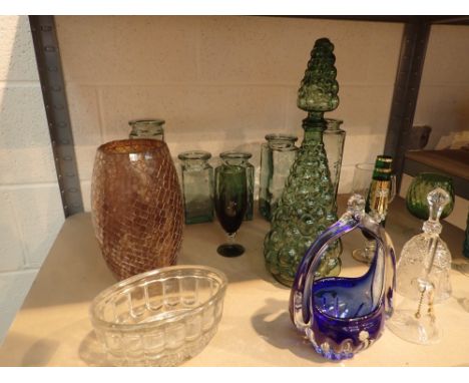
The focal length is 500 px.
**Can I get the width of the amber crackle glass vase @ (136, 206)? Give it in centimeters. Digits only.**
12.6

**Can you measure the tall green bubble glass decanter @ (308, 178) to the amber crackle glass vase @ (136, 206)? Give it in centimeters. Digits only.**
25.5

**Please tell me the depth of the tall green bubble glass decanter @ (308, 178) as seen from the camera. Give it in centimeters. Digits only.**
75.1

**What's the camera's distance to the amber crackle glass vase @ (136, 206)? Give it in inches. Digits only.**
27.1

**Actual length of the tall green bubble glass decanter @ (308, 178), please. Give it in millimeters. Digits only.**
376

